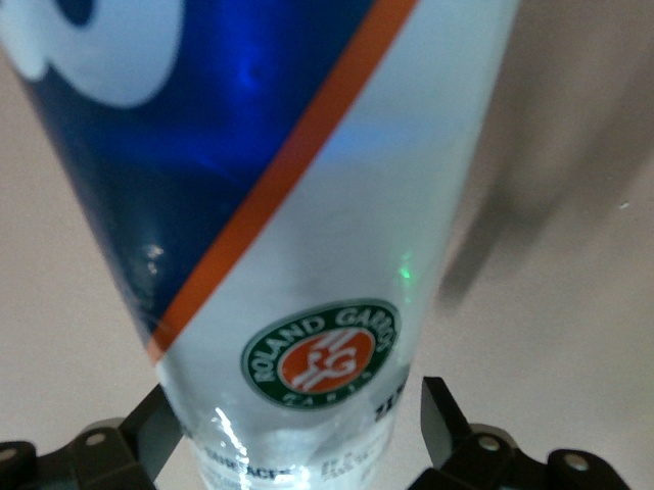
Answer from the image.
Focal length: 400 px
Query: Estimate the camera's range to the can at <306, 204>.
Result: 4.6 centimetres.
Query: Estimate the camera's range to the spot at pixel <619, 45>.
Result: 9.5 centimetres.
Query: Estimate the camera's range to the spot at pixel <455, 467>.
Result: 9.2 centimetres.
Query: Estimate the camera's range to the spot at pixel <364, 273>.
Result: 5.6 centimetres.
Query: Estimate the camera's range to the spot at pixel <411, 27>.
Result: 3.8 centimetres.
